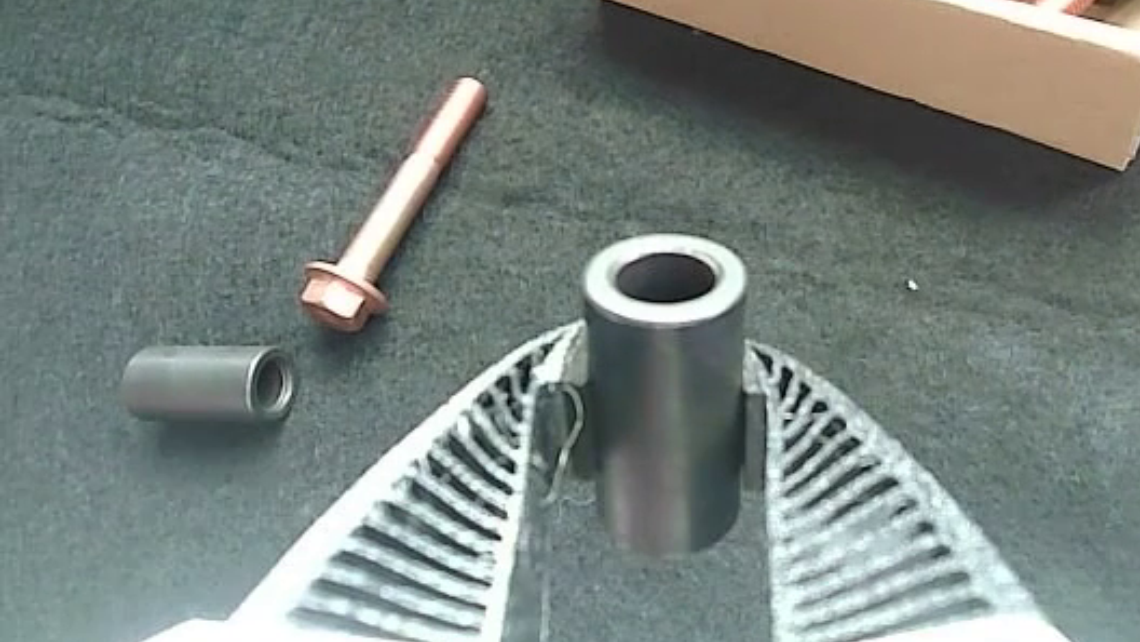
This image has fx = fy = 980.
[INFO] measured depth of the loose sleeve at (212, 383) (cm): 23
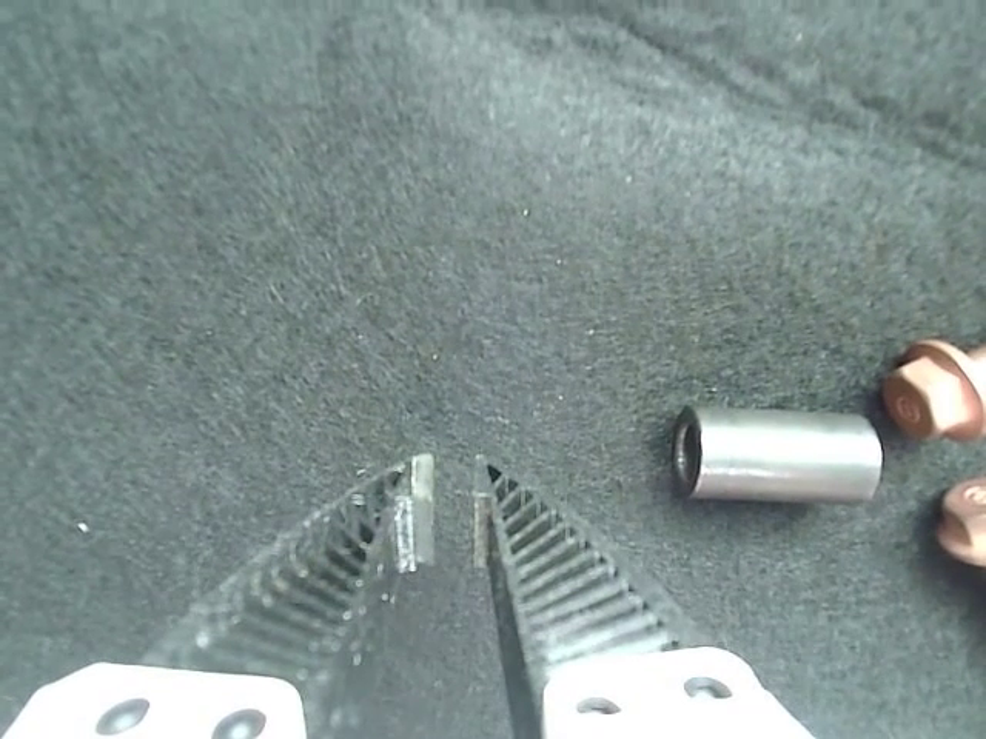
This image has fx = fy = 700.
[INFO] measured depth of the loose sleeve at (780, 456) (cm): 12
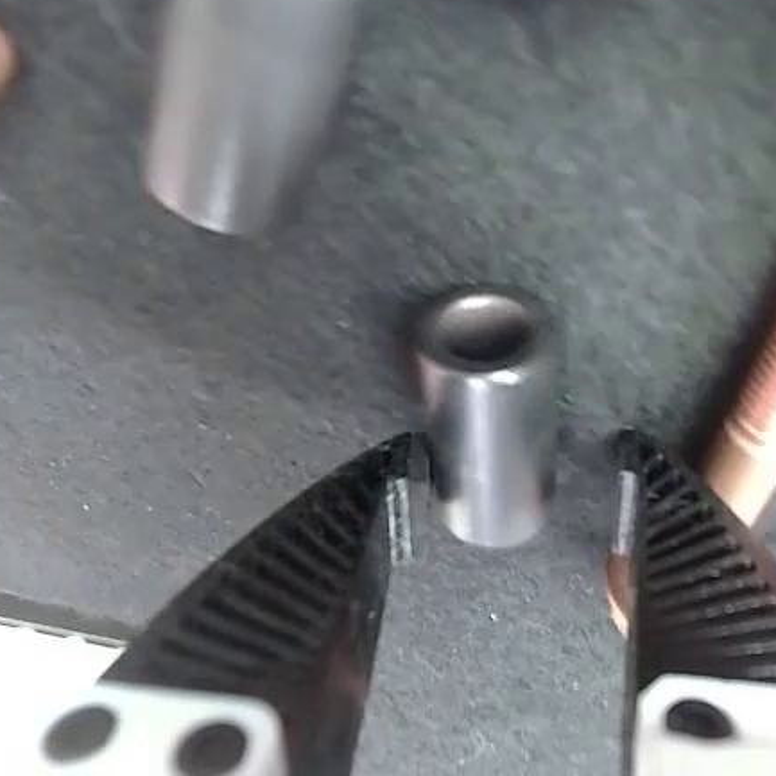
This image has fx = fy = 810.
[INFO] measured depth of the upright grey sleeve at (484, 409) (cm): 11
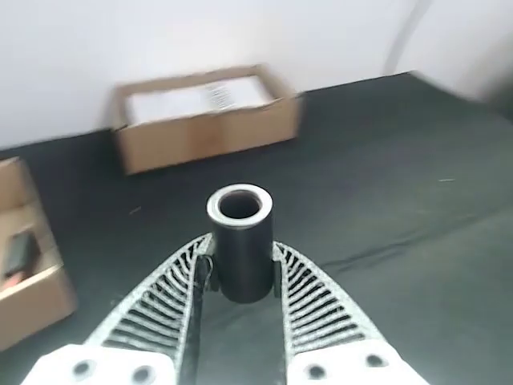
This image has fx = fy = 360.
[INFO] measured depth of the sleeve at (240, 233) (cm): 10
